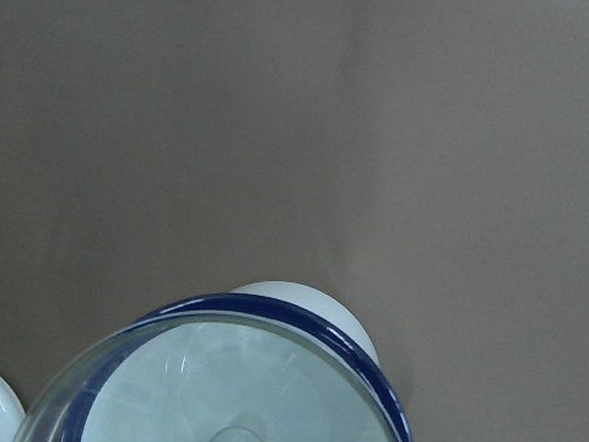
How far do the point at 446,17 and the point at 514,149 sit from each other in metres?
0.070

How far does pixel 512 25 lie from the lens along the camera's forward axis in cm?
26.3

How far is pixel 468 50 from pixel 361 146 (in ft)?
0.222

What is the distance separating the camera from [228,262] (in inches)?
10.99

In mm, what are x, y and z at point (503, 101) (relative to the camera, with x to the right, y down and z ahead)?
(99, -56, 264)

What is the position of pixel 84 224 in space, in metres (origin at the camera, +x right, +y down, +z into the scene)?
(-0.104, 0.001, 0.287)

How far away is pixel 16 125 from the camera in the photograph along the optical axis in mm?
291

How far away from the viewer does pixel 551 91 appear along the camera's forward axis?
0.857ft

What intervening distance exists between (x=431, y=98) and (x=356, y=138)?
0.040m

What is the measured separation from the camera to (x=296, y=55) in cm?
27.5

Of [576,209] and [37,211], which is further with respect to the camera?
[37,211]

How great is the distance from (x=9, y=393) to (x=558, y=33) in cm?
31.7

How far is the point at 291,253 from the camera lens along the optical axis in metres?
0.276

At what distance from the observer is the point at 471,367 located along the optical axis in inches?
10.50

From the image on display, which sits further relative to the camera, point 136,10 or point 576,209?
point 136,10

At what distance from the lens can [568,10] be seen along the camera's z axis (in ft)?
0.854

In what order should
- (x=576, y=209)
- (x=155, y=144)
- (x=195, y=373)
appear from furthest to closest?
(x=155, y=144), (x=576, y=209), (x=195, y=373)

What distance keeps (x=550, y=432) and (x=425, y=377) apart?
0.063 meters

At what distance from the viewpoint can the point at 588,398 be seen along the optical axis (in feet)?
0.856

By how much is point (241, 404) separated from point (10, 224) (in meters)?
0.168

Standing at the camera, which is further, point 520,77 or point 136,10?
point 136,10

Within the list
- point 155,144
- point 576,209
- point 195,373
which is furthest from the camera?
point 155,144

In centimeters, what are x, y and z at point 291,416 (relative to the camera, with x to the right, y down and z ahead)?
(-0.1, 6.6, 19.4)
